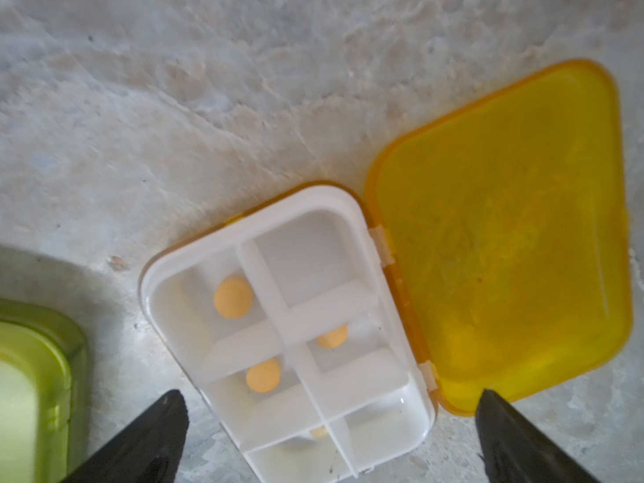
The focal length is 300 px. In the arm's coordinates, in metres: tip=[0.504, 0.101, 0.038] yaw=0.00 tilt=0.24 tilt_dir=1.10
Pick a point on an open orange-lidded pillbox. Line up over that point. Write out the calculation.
Open orange-lidded pillbox: at (280, 334)
Going straight down, the gripper lands at: (321, 365)
Offset right in the image ≈ -0.015 m
Offset up in the image ≈ 0.013 m
Image right, in the arm's axes = (cos(yaw), sin(yaw)) = (cos(0.00), sin(0.00)) = (1.000, 0.000)
Image up, in the arm's axes = (-sin(yaw), cos(yaw)) = (0.000, 1.000)
Move = offset right * image right + offset up * image up = -0.015 * (1.000, 0.000) + 0.013 * (0.000, 1.000) = (-0.015, 0.013) m
Target = tip + move = (0.504, 0.101) + (-0.015, 0.013) = (0.489, 0.114) m
Distance to move = sqrt((-0.015)^2 + 0.013^2) = 0.01985 m
Lined up already (within 0.02 m)? 0.01985 < 0.02, so yes
